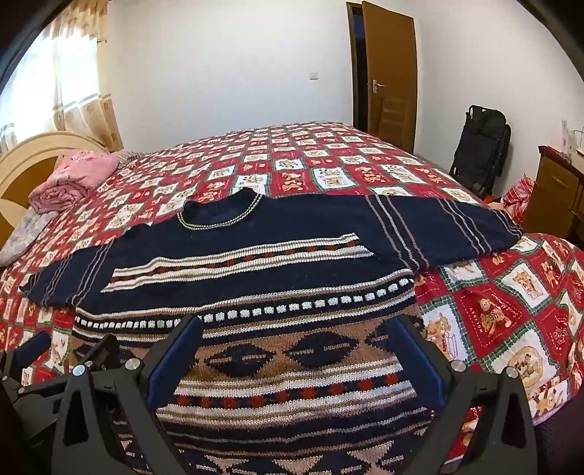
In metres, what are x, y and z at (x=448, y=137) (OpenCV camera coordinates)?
(1.701, -1.262, 1.798)

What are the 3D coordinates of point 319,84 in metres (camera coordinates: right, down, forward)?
(0.275, -1.779, 1.894)

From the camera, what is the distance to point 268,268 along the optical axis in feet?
0.886

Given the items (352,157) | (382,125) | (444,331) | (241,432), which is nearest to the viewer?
(241,432)

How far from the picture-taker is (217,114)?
5.957 ft

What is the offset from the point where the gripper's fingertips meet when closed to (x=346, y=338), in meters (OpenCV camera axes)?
(0.050, 0.047, 0.073)

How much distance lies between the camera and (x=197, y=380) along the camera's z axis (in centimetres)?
17.8

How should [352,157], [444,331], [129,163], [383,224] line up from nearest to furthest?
[444,331]
[383,224]
[352,157]
[129,163]

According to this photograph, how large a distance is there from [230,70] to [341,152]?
73.81 inches

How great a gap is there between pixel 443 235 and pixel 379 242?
11.6 cm

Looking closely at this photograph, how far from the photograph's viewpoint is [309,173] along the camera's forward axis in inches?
21.04

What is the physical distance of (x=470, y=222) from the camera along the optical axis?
1.001ft

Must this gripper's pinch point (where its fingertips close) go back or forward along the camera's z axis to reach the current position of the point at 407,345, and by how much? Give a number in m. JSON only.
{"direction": "back", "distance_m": 0.045}

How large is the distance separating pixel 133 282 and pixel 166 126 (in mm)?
2161

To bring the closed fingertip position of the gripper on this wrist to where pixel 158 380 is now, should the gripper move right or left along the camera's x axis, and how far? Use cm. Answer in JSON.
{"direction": "left", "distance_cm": 5.0}

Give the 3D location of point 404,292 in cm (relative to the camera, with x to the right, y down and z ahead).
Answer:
(12.1, 4.5, 22.0)

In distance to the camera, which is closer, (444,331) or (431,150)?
(444,331)

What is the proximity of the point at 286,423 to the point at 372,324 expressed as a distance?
0.419 ft

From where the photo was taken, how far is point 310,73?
179.6cm

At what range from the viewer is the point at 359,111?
2.119 meters

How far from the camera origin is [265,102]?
189.3 cm

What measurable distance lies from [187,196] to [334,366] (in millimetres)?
499

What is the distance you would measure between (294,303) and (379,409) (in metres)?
0.140

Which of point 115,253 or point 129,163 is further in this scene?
point 129,163

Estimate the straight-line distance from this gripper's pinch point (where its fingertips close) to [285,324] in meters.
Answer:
0.096

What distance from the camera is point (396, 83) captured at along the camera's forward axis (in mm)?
1753

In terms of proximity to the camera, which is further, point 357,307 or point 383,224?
point 383,224
